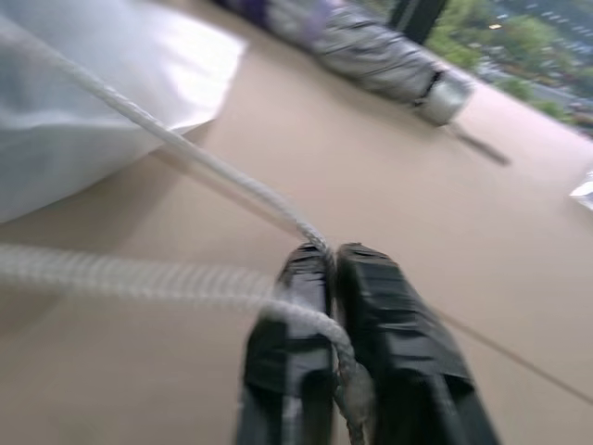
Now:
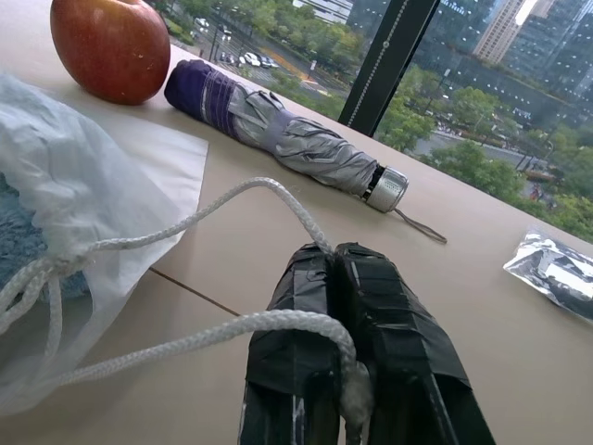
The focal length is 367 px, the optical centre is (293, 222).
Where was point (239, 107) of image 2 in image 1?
out of view
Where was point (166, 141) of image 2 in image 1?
[187, 29]
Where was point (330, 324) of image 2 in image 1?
on the gripper
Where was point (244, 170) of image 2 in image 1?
[277, 68]
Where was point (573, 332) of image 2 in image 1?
out of view
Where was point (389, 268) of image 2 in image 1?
on the gripper
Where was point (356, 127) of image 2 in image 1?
hidden
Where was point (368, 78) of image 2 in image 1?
out of view
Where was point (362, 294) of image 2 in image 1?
on the gripper
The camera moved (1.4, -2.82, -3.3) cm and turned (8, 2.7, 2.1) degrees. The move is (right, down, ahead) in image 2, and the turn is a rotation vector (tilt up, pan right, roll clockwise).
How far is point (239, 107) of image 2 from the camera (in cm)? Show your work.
Same point in image 1: out of view, so can't triangulate
Estimated depth: about 30.9 cm
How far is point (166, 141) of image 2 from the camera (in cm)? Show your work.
Same point in image 1: (187, 29)
Lens distortion: small
Corrected for the turn = (187, 29) rotated by (-8, -2.7, -2.1) degrees = (169, 92)
Parallax in y = 92 - 141 = -49 px
Pixels from centre = 92 - 222 = -130 px
Depth = (focal length * move down - pixels from centre * move ahead) / parallax = (367 * (-2.82) - (-130) * (-3.3)) / (-49) = (-1034.94 - 429) / (-49) = -1463.94 / (-49) = 29.9 cm
